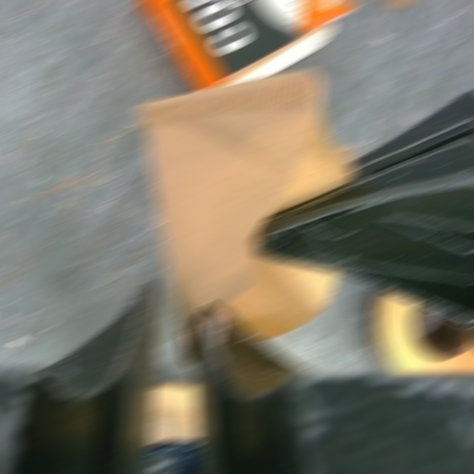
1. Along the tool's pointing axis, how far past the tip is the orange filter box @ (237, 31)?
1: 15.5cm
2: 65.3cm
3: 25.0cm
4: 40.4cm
3
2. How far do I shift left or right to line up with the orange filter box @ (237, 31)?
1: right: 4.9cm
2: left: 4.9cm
1
